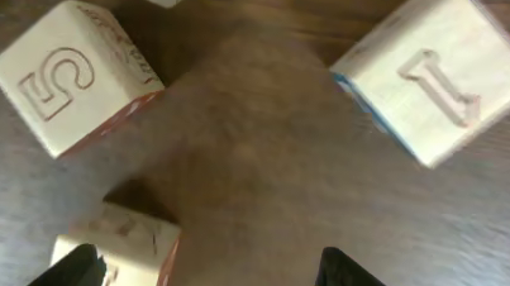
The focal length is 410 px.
Q: I need to center on the pale cube at (128,257). Shift left or right?
A: left
Q: How far must the end effector move forward until its tips are level with the pale cube at (128,257)? [m]
A: 0.014
